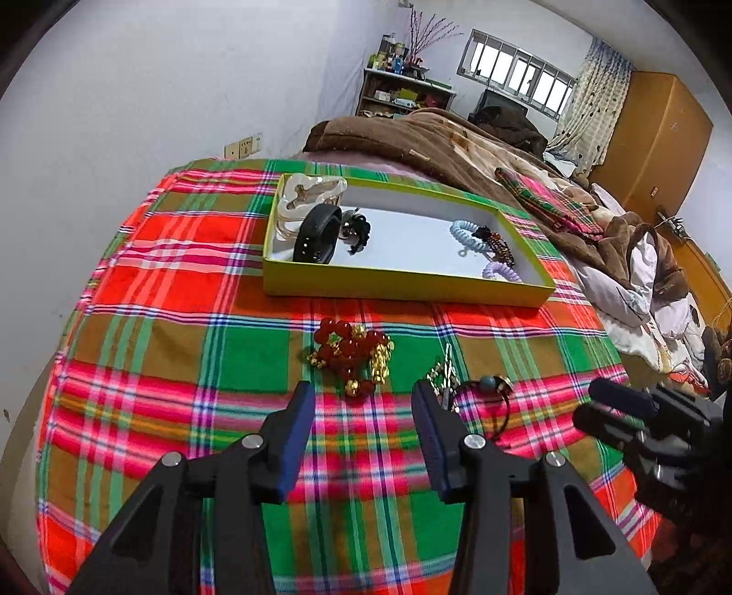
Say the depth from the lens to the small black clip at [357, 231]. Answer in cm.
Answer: about 24.9 cm
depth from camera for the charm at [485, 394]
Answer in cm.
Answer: about 18.1 cm
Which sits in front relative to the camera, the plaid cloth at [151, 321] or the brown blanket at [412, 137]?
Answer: the plaid cloth
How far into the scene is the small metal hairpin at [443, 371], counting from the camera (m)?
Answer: about 0.187 m
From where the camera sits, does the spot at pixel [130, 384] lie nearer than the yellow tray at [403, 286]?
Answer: yep
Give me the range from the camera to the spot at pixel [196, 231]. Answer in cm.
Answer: about 22.5 cm
